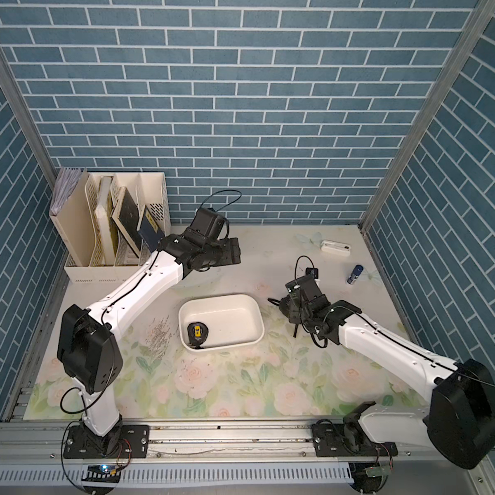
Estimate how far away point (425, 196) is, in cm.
93.0
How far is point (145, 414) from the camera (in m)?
0.795
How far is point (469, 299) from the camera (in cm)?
78.0
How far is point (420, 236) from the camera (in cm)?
95.0
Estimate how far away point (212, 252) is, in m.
0.697
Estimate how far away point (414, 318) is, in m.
0.982
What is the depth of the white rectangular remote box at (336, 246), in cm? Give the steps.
Opposite edges: (320, 244), (351, 249)
Real span ≈ 11.8 cm
Span in the image = √((351 − 320)² + (249 − 244)²) = 31 px
Focal length ≈ 300 px
Depth = focal length × real span / span in the image = 300 × 11.8 / 31 = 114.2 cm
